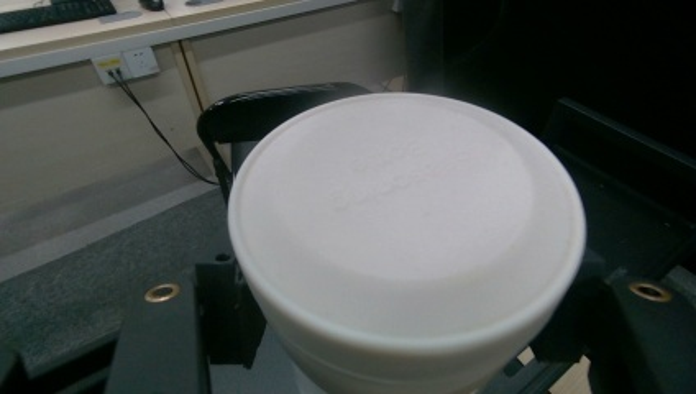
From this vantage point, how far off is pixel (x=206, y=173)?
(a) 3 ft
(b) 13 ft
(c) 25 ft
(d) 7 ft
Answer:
(d)
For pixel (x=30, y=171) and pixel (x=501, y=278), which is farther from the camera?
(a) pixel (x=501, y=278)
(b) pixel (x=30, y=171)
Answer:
(b)
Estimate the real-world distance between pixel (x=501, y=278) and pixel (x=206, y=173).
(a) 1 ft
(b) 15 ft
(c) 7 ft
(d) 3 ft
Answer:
(c)
